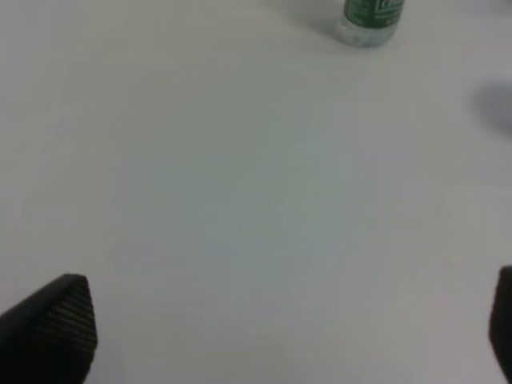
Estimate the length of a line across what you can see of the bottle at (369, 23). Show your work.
Actual size ≈ 6.4 cm
Opposite edges: (338, 23), (397, 23)
Apparent size = 397 - 338 = 59 px
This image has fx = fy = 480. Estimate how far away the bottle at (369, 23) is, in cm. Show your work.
Depth = focal length × actual size / apparent size = 480 × 6.4 / 59 = 52.1 cm
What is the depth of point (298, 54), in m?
0.518
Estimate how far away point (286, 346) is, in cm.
32.1
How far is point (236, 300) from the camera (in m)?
0.341
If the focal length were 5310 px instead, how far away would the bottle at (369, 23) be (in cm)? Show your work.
Depth = focal length × actual size / apparent size = 5310 × 6.4 / 59 = 576.0 cm
